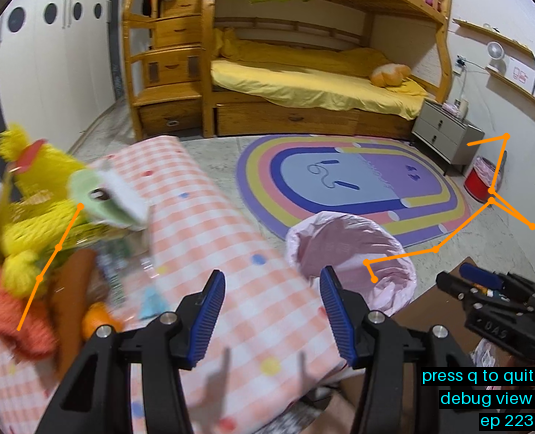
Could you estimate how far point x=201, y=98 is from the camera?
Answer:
111.5 centimetres
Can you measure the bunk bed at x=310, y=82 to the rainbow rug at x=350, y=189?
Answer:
70.2 centimetres
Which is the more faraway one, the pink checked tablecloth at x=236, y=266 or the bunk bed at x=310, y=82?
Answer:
The bunk bed
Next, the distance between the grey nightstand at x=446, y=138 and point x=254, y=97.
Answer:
134.2 centimetres
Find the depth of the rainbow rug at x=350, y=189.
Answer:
101.6 centimetres
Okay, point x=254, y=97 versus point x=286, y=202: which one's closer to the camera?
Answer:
Point x=286, y=202
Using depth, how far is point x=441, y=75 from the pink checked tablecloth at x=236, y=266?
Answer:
226.6 centimetres
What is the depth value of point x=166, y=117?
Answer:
121.8 centimetres
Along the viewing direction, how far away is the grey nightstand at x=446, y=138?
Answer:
116.5 centimetres
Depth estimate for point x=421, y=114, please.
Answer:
132.2 centimetres
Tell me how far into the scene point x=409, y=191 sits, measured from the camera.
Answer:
106.5 centimetres
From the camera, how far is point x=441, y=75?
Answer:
124.3 centimetres
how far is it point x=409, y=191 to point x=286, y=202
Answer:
72.3 centimetres
